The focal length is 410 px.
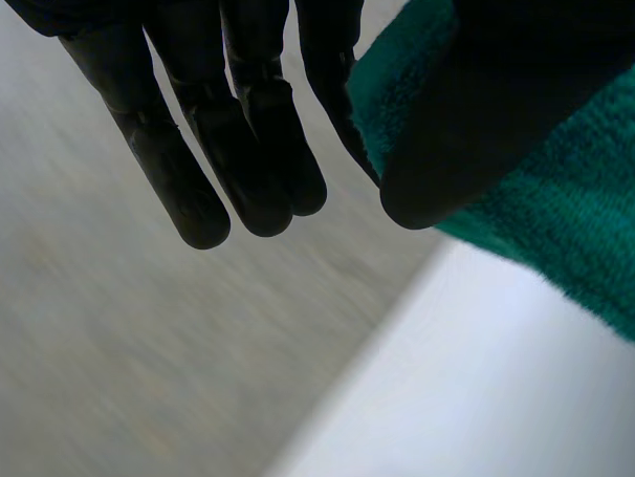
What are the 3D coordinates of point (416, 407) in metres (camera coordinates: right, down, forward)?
(0.106, 0.181, 0.440)

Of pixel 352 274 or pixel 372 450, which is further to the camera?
pixel 352 274

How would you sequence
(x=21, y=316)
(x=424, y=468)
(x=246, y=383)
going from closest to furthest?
(x=424, y=468) → (x=21, y=316) → (x=246, y=383)

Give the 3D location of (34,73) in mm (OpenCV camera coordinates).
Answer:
(-355, -206, 507)

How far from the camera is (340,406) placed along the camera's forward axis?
21.84 inches

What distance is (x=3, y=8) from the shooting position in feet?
1.668

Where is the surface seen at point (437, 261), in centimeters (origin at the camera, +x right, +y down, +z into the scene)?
(20.0, 3.9, 69.0)

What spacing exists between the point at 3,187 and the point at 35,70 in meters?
0.155

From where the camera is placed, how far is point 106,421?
1.543 ft

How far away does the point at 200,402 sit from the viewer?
1.685 feet

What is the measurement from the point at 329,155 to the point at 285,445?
0.425 meters

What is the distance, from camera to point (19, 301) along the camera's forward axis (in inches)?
18.04

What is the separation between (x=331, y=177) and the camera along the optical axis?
647mm

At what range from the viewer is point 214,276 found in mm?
549

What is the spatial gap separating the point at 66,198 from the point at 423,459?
49.5 centimetres

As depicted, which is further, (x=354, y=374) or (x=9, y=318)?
(x=354, y=374)

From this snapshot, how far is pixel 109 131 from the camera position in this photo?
1.738ft

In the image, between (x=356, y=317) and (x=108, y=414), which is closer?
(x=108, y=414)

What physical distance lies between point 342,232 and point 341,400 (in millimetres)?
245

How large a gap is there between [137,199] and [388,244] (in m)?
0.377

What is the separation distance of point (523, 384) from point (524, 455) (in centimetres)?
6.4

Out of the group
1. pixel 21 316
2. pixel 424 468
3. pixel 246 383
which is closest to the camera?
pixel 424 468

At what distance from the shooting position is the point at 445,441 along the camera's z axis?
392 mm
